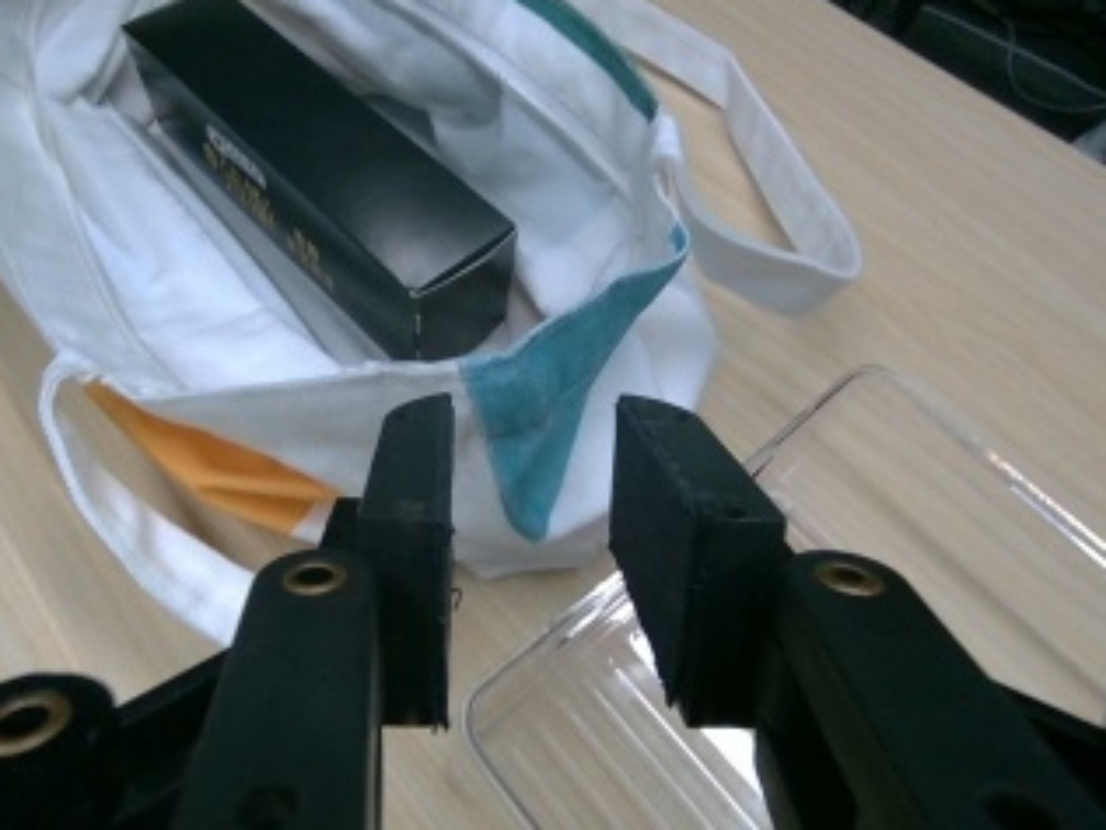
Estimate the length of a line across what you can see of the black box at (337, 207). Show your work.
True span ≈ 18.9 cm
Endpoints: (127, 37), (489, 330)
Span in pixels = sqrt((489 - 127)^2 + (330 - 37)^2) = 466 px
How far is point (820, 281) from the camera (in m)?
0.255
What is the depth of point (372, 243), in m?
0.256
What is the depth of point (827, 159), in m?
0.383
